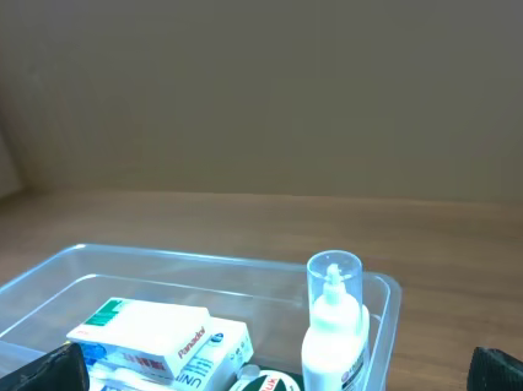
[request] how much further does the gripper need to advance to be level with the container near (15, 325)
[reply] 193 millimeters
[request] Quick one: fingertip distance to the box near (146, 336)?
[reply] 242 millimeters
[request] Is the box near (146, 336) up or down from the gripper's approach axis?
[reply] down
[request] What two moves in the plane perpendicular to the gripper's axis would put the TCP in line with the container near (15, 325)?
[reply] 233 millimeters left and 150 millimeters down
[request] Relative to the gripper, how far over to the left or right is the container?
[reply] 233 millimeters left
